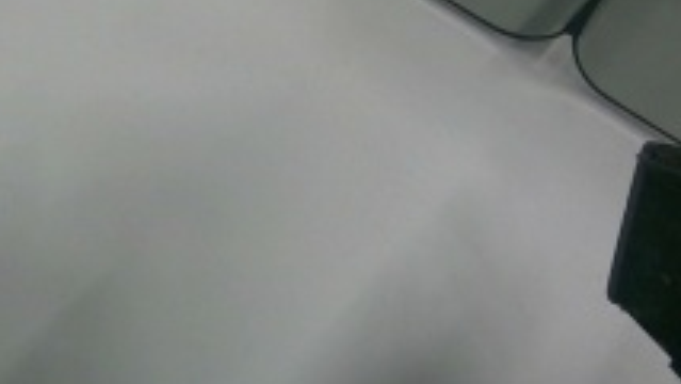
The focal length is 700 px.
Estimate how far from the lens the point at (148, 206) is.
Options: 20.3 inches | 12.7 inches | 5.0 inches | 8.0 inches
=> 5.0 inches
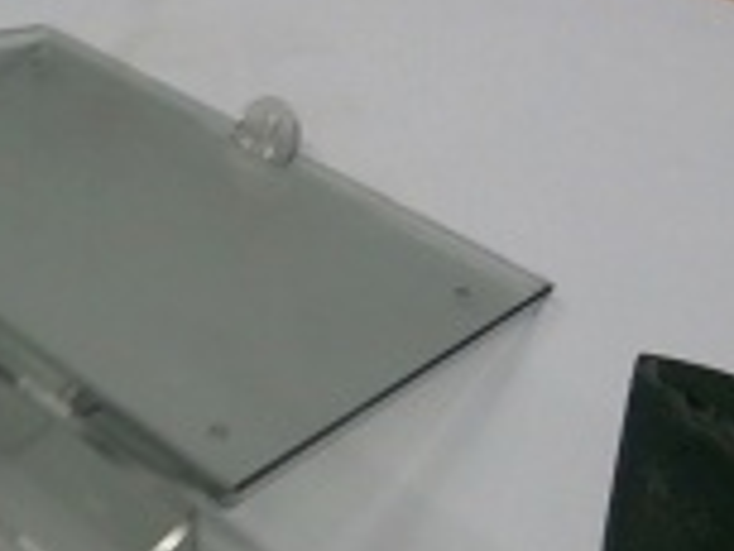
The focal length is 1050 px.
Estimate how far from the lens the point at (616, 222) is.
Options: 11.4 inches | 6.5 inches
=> 11.4 inches
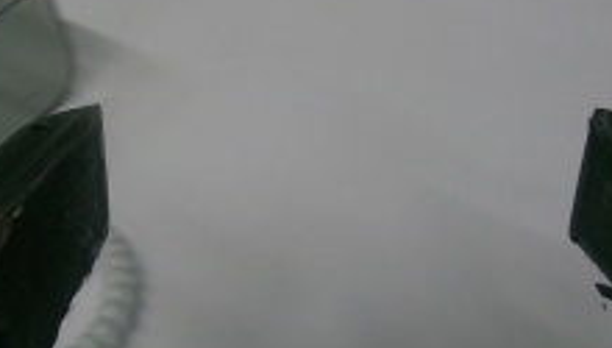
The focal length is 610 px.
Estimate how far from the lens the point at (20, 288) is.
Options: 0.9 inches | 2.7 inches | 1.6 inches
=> 2.7 inches
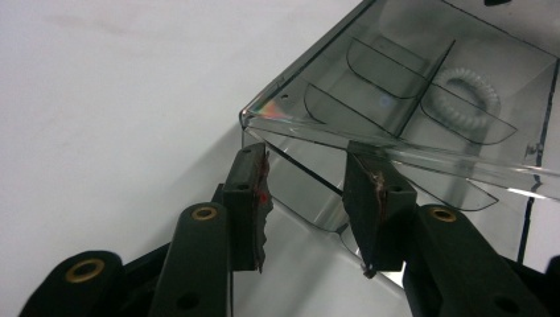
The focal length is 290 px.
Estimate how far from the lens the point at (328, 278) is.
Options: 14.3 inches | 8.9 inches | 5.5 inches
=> 5.5 inches
